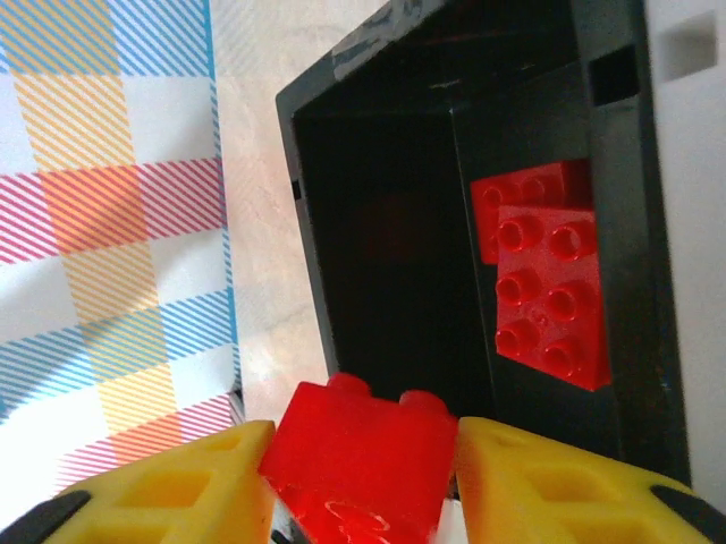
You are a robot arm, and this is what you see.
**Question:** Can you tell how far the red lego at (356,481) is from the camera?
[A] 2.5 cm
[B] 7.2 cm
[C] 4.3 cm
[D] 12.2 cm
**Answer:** [B]

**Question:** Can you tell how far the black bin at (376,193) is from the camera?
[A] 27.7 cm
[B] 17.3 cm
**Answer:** [B]

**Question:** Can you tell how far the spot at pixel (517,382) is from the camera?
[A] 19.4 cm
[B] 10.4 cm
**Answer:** [A]

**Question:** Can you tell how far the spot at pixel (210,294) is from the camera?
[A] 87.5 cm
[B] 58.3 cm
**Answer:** [B]

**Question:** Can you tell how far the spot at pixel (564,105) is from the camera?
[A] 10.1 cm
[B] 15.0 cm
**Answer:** [B]

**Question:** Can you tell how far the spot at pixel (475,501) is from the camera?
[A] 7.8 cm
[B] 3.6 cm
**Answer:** [A]

